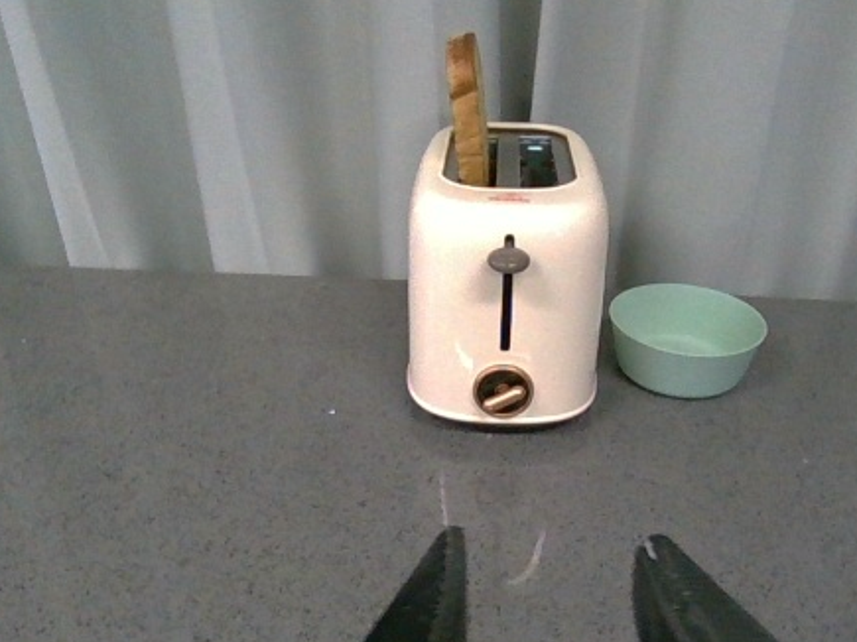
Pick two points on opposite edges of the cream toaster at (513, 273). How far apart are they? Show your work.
Real size ~ 12.2 cm
Edge pixels: (408, 270), (603, 277)
Apparent size = sqrt((603 - 408)**2 + (277 - 270)**2) = 195 px
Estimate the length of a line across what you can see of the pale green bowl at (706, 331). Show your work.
Real size ~ 11.5 cm
Edge pixels: (615, 340), (763, 340)
Apparent size = 763 - 615 = 148 px
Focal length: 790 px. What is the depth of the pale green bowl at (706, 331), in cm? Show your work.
Depth = focal length * real size / apparent size = 790 * 11.5 / 148 = 61.4 cm
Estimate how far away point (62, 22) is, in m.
0.649
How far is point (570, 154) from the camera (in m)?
0.565
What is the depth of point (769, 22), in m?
0.614
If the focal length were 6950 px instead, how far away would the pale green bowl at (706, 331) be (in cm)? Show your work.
Depth = focal length * real size / apparent size = 6950 * 11.5 / 148 = 540.0 cm
